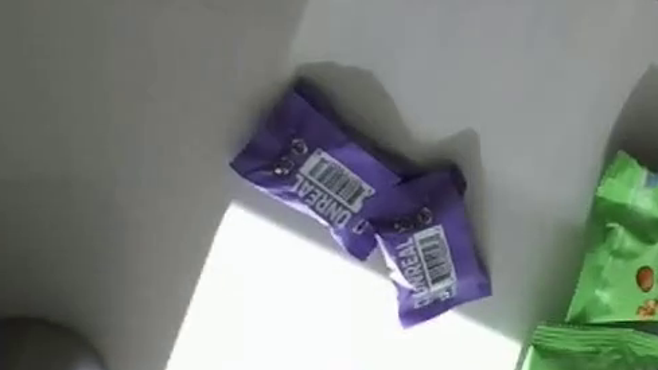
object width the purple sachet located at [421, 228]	4.1 centimeters
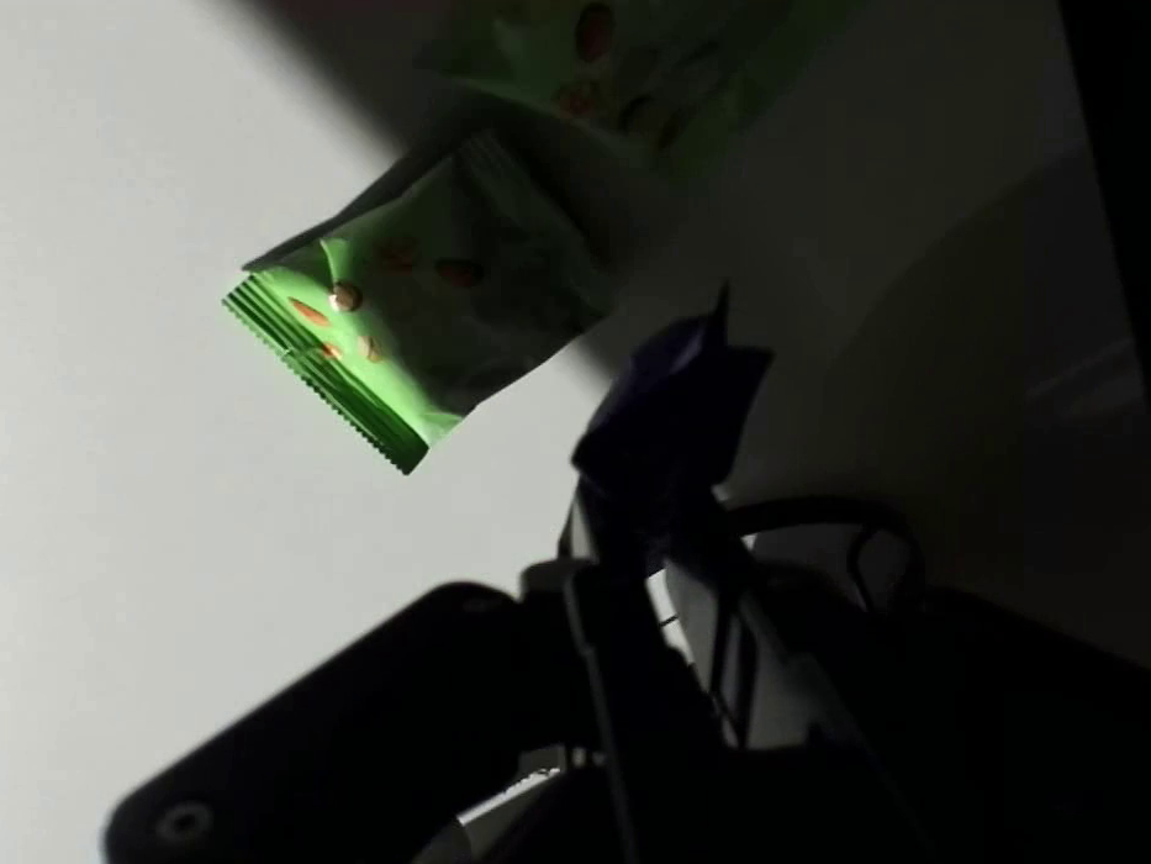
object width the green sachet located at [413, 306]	10.2 centimeters
